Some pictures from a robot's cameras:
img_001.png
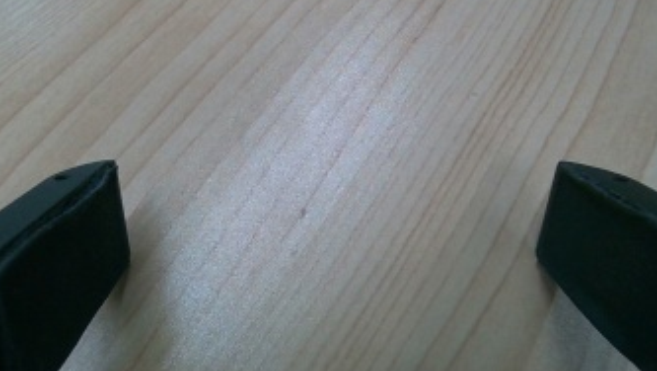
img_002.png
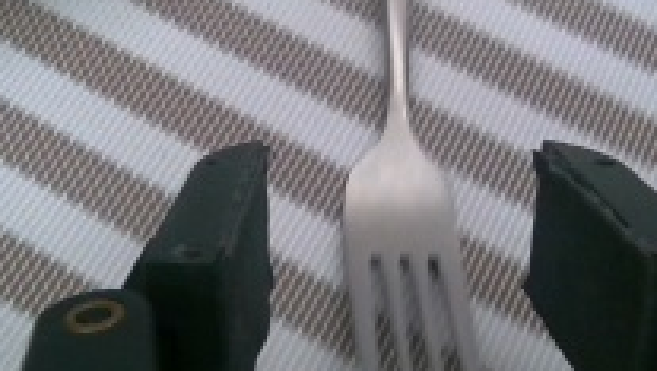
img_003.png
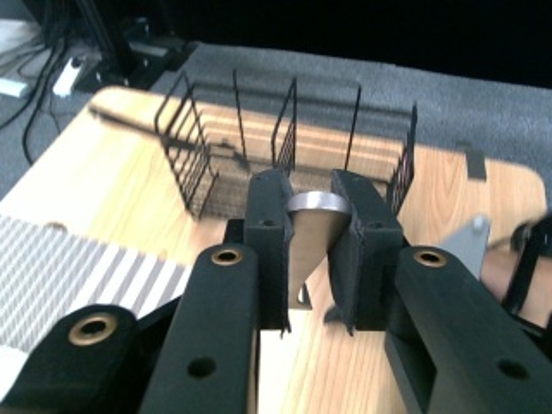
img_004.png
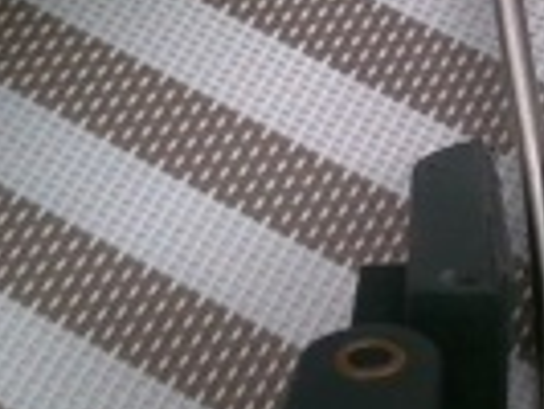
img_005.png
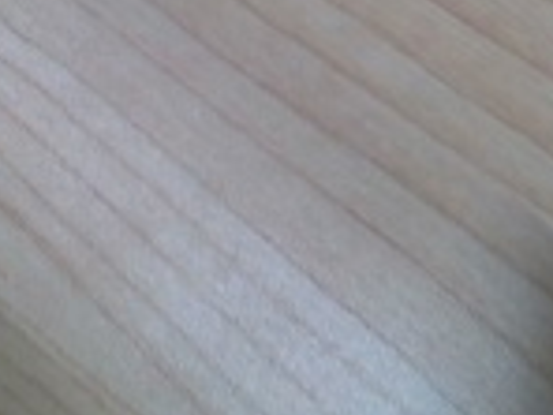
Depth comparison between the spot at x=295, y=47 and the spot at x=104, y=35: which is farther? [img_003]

The spot at x=104, y=35.

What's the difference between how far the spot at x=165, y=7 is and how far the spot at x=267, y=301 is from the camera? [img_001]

2.8 cm more distance.

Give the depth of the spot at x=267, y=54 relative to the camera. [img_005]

Close to 11.6 cm.

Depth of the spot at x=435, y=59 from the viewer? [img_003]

101.6 cm or so.

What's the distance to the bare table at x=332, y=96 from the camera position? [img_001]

That's 11.6 cm.

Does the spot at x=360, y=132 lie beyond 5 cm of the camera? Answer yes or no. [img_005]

Yes.

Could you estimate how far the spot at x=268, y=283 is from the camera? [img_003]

Roughly 8.4 cm from the viewpoint.

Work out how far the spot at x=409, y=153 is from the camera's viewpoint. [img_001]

It's 11.1 cm away.

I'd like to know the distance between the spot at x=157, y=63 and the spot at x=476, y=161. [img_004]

Roughly 5.1 cm in a straight line.

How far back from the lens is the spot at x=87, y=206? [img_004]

It's roughly 12.0 cm from the lens.

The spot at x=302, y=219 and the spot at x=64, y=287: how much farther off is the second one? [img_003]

27.8 cm.

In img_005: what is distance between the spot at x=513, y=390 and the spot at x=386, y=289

Just about 1.8 cm.

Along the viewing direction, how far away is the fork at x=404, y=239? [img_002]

Looks like 14.3 cm.

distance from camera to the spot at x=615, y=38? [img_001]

The depth is 12.9 cm.

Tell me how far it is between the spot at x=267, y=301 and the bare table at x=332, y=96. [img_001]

Somewhere around 5.6 cm.

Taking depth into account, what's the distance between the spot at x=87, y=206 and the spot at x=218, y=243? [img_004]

Close to 1.7 cm.

